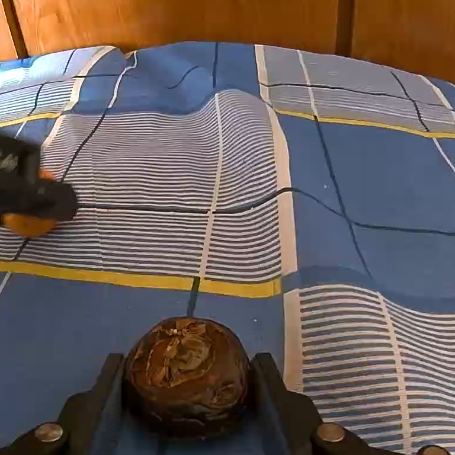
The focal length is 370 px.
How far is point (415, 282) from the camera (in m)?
0.14
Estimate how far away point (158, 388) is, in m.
0.10
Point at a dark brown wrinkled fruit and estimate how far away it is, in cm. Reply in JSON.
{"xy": [186, 376], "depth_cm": 10.3}
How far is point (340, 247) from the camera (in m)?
0.14
